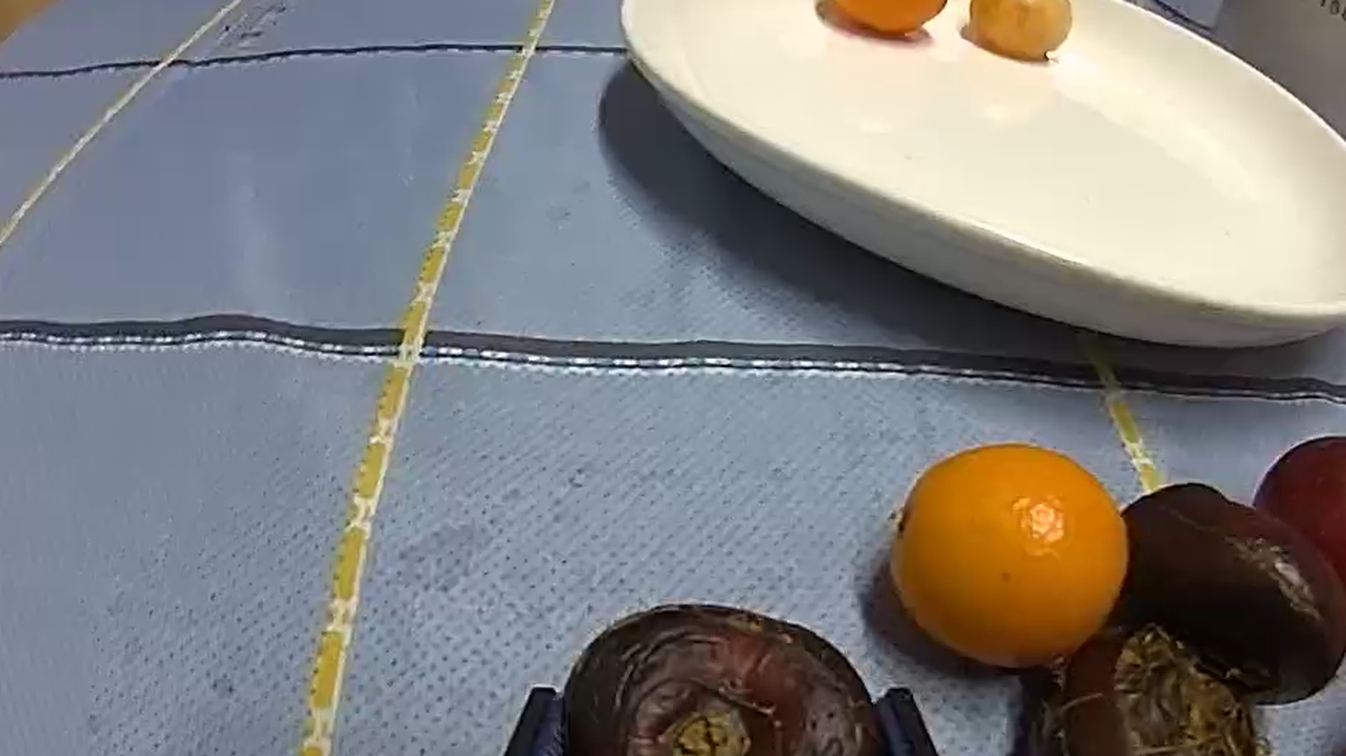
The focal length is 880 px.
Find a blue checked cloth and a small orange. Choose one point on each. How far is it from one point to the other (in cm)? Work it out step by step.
Blue checked cloth: at (27, 702), depth ~ 11.8 cm
Small orange: at (1012, 540), depth ~ 12.0 cm
Gap across the image ~ 16.7 cm
Depth gap = 12.0 - 11.8 = 0.2 cm
Total distance = sqrt(gap across the image**2 + depth gap**2) = sqrt(16.7**2 + 0.2**2) = 16.7 cm
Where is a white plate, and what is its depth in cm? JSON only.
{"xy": [1139, 186], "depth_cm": 25.3}
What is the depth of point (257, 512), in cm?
14.9
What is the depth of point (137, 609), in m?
0.133
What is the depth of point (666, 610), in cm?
11.9
